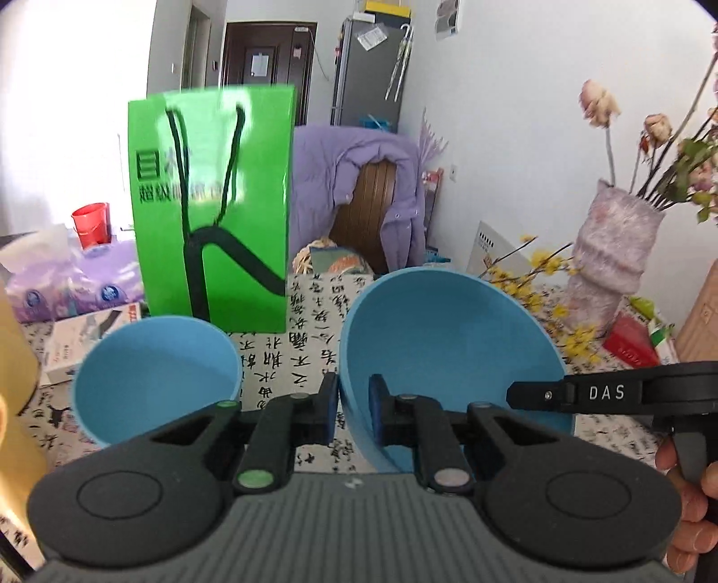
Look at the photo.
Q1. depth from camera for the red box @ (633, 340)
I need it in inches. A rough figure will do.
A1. In camera coordinates, the red box @ (633, 340) has a depth of 15 in.

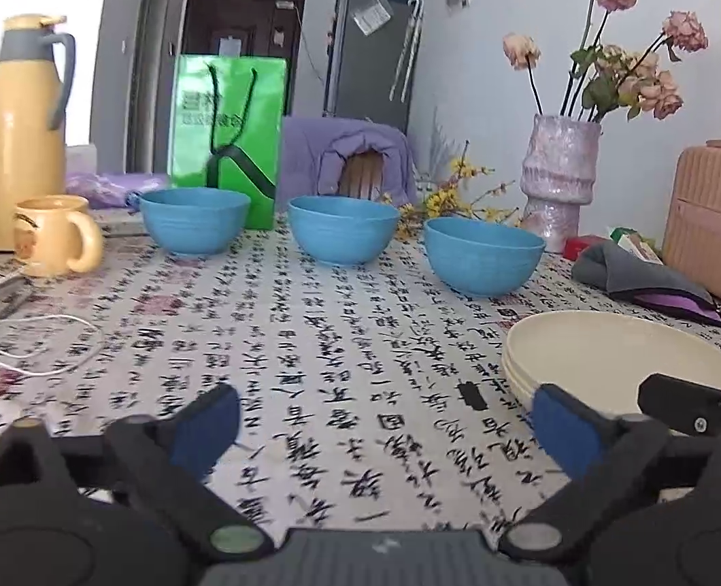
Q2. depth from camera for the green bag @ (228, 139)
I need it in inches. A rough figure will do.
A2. In camera coordinates, the green bag @ (228, 139) has a depth of 29 in.

